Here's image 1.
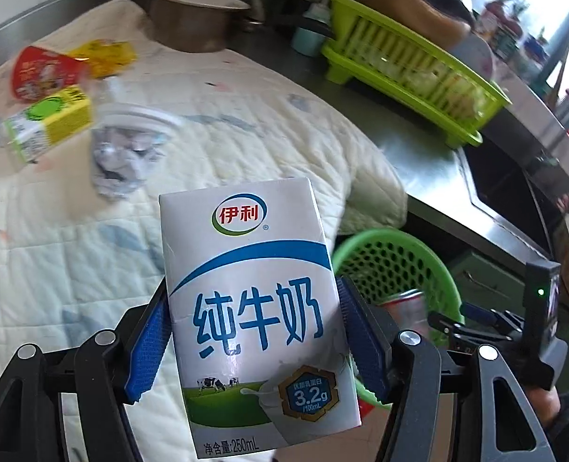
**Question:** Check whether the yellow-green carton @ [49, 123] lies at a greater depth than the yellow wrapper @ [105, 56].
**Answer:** No

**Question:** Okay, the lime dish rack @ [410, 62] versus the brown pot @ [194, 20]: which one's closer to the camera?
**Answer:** The brown pot

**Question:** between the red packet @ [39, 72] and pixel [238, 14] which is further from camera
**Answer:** Pixel [238, 14]

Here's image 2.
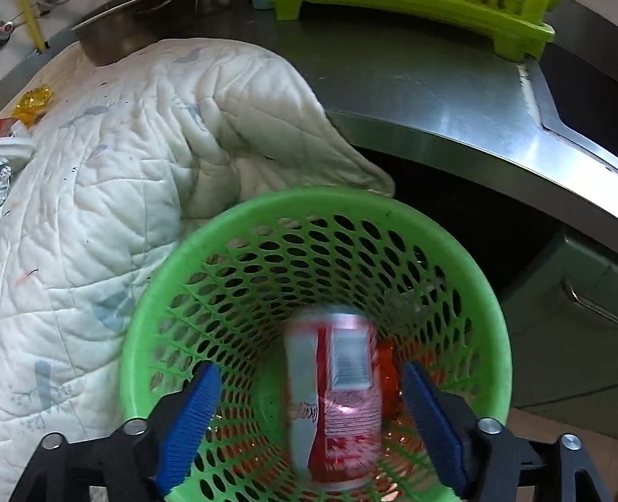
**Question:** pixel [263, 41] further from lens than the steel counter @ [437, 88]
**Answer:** Yes

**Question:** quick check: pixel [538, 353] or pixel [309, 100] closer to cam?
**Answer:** Pixel [309, 100]

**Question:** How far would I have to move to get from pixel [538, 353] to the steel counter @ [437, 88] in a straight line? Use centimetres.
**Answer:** Approximately 38.4 cm

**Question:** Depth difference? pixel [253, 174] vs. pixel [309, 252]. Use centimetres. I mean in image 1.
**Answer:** Approximately 20.2 cm

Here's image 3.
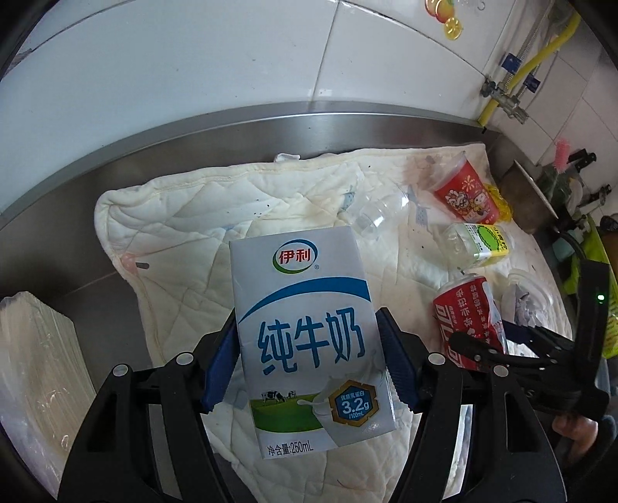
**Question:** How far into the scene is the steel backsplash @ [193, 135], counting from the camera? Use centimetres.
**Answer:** Approximately 13.9 cm

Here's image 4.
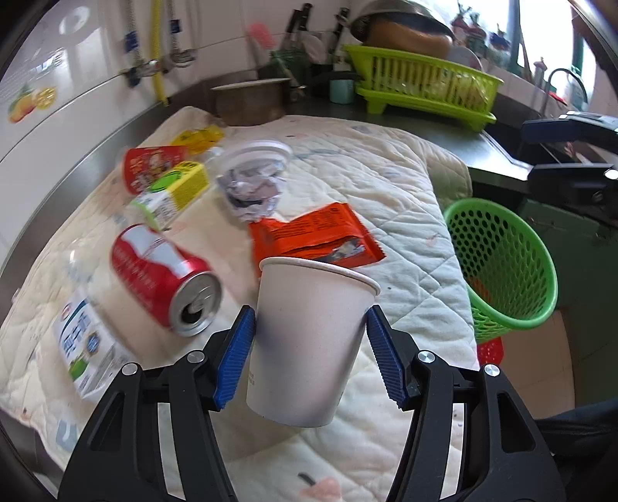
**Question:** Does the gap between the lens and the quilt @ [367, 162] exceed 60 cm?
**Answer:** No

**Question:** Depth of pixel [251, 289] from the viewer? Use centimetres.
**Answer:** Approximately 20.3 cm

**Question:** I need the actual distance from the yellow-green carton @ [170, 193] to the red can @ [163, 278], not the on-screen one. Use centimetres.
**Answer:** Approximately 14.9 cm

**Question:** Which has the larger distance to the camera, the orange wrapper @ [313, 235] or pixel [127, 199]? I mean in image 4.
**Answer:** Pixel [127, 199]

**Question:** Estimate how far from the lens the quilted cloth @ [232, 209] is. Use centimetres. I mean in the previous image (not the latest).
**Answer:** Approximately 18.6 cm

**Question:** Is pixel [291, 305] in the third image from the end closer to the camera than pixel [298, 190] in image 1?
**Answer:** No

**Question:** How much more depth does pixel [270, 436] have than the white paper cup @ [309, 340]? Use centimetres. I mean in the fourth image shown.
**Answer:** Approximately 2.2 cm

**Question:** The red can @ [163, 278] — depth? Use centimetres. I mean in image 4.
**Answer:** Approximately 14.0 cm

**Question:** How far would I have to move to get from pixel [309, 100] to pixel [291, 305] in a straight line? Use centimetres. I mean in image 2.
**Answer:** Approximately 23.8 cm

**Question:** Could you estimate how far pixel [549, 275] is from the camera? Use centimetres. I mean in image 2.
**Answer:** Approximately 23.0 cm

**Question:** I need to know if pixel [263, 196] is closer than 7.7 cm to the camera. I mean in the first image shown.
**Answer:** No

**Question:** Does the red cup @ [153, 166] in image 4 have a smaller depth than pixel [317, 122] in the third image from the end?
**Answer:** No

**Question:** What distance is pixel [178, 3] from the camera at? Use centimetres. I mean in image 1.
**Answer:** Approximately 32.8 cm

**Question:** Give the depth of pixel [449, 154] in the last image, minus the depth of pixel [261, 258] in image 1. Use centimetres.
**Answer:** 25.2 cm

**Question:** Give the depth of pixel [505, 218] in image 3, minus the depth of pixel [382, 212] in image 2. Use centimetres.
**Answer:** 9.7 cm

